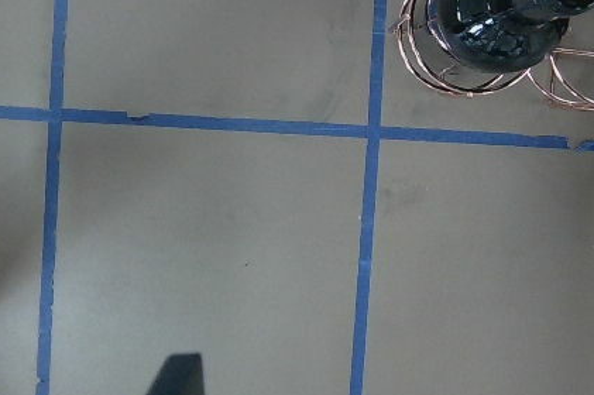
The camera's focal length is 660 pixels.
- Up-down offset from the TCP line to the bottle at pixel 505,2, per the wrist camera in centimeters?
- up: 9.8 centimetres
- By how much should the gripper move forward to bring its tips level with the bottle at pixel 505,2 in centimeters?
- 16.5 centimetres
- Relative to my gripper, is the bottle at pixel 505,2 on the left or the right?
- right
